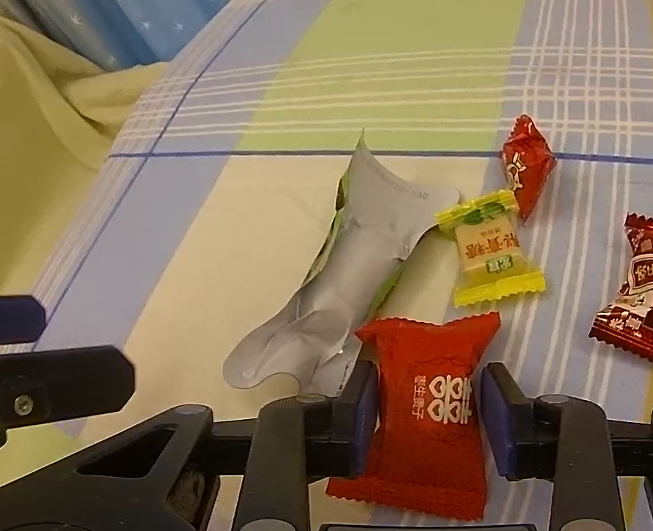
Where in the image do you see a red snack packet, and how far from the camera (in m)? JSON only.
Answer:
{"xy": [424, 409], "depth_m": 0.151}

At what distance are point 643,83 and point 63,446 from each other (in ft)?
1.062

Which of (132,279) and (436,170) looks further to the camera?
(132,279)

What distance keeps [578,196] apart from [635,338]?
0.071m

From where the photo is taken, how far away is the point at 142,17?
0.971 meters

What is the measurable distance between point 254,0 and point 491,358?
387 millimetres

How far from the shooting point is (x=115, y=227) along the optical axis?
31.5 centimetres

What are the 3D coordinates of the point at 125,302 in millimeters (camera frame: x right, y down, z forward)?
(-105, 19, 271)

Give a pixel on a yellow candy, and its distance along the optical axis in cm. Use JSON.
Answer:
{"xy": [489, 257], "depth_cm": 18.5}

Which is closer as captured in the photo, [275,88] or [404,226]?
[404,226]

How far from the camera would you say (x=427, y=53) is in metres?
0.288

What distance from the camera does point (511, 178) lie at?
20.0cm

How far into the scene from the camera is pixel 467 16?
0.972 ft

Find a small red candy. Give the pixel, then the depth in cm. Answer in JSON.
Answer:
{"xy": [527, 162], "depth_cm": 19.2}

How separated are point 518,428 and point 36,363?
0.370ft

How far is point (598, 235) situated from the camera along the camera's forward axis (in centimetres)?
18.2

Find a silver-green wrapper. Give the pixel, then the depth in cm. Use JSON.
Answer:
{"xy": [349, 280], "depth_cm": 19.2}

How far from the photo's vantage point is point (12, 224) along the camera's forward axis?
3.402 feet

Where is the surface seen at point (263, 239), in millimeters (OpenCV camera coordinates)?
(-29, -12, 254)

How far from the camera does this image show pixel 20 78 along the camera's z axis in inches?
38.52

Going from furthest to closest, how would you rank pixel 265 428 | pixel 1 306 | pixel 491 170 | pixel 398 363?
pixel 491 170 → pixel 1 306 → pixel 398 363 → pixel 265 428
